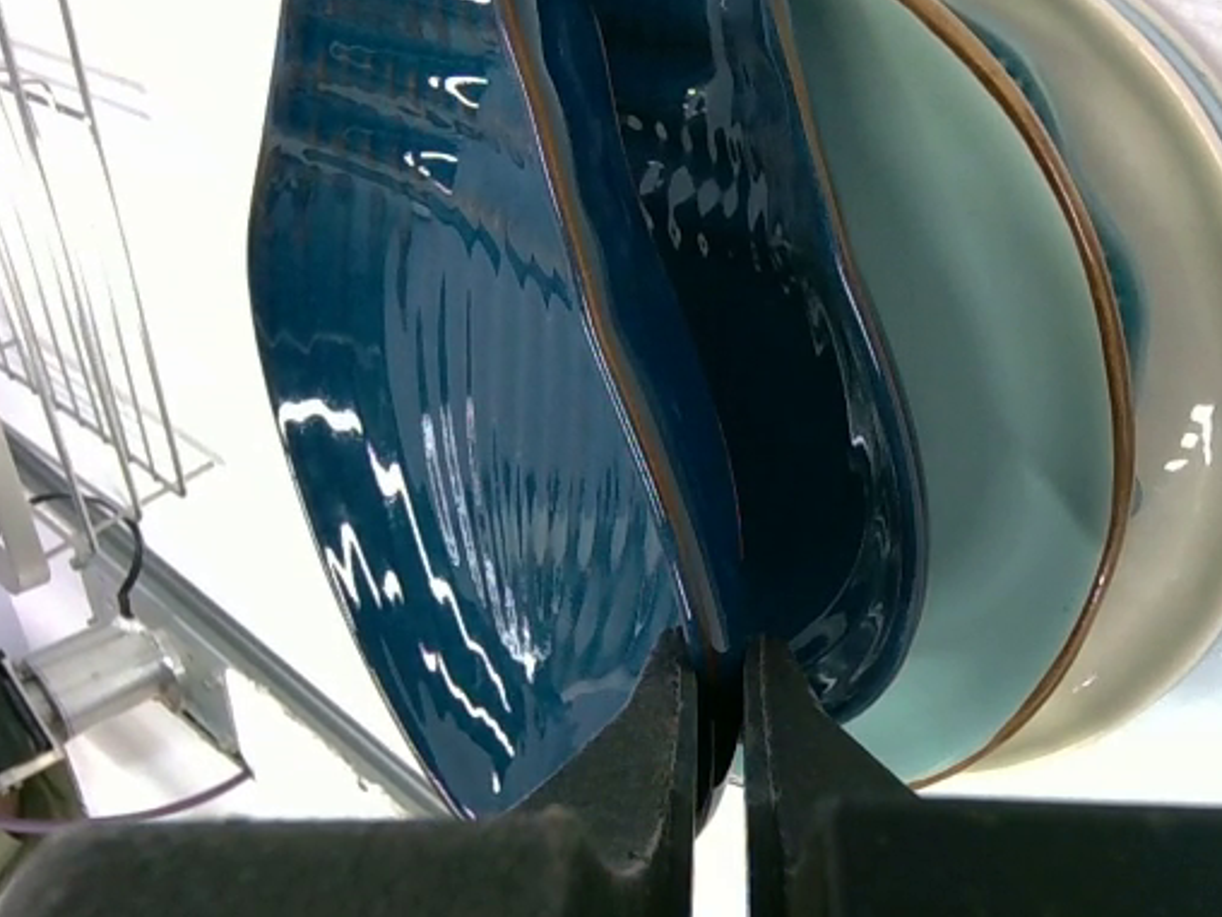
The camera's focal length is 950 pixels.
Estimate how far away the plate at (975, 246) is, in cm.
17.2
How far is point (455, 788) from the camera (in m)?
0.21
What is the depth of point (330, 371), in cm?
21.6
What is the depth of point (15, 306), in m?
0.60
